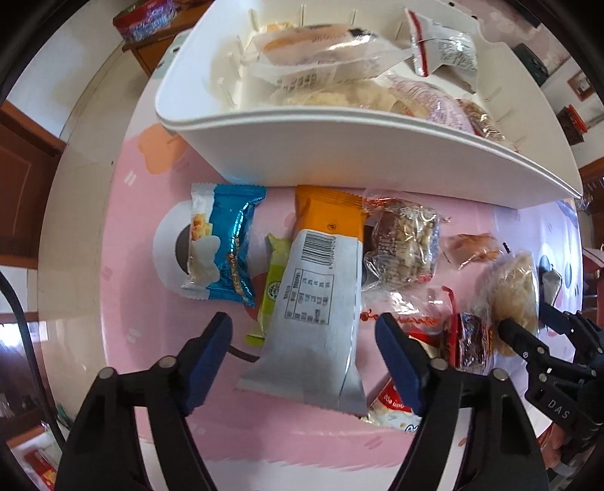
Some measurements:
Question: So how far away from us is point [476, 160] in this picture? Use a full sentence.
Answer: The depth of point [476, 160] is 83 millimetres.

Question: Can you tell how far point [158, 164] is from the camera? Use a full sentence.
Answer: From the viewpoint of this photo, point [158, 164] is 153 millimetres away.

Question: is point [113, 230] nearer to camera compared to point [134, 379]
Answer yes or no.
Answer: no

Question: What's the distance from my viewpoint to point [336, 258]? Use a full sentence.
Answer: The estimated depth of point [336, 258] from the camera is 107 millimetres.

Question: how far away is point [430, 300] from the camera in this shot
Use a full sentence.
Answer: Point [430, 300] is at a depth of 145 millimetres.

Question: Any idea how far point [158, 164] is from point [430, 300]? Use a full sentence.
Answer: A straight line from point [158, 164] to point [430, 300] would be 234 millimetres long.

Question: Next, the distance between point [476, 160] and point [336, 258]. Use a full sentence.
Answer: The distance of point [476, 160] from point [336, 258] is about 88 millimetres.

